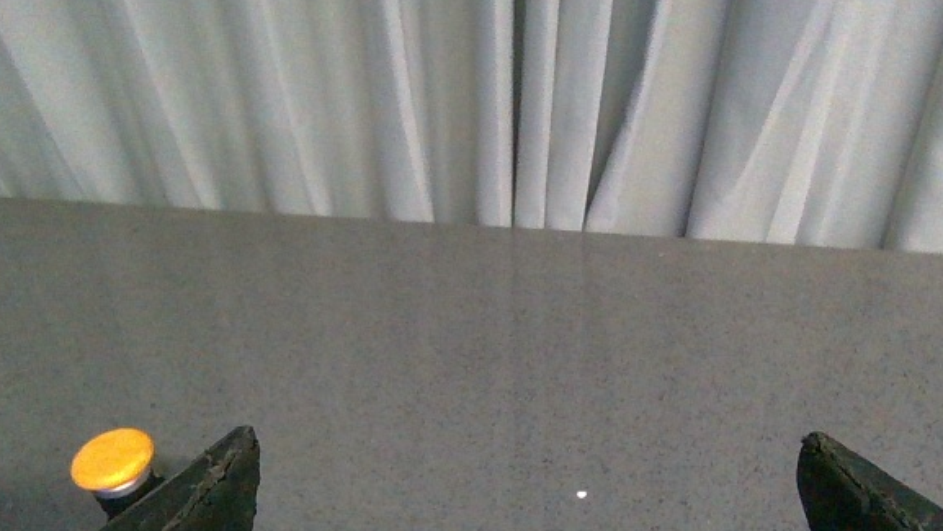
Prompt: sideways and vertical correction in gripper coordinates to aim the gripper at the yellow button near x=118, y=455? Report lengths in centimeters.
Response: 18.3 centimeters to the left, then 15.3 centimeters down

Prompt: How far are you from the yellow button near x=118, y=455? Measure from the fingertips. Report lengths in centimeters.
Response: 28.7 centimeters

